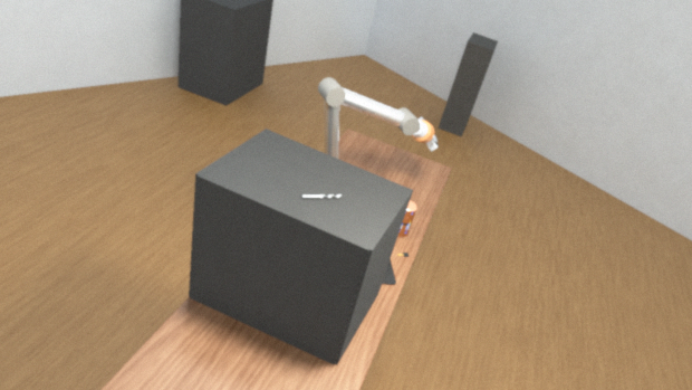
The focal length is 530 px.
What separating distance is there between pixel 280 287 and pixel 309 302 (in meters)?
0.079

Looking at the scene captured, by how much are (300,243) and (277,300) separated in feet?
0.653

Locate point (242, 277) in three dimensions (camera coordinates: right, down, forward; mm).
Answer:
(-250, 204, 1321)

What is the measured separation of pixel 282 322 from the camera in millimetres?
1339

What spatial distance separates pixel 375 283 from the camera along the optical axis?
55.50 inches

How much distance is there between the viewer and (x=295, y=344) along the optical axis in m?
1.359

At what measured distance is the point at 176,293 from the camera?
2.663 metres

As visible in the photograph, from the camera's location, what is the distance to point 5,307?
2.417m

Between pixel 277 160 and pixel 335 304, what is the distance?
1.276 ft

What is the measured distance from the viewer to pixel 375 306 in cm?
154.1

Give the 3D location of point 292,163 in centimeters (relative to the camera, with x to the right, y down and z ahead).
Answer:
(-13.1, -7.7, 135.7)

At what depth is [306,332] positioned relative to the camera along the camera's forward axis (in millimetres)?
1322

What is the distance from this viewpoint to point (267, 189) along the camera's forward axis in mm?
1240

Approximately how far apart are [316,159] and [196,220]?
331 millimetres

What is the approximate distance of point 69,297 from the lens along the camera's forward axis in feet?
8.280

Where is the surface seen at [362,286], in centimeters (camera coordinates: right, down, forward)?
(3.7, 21.0, 120.0)
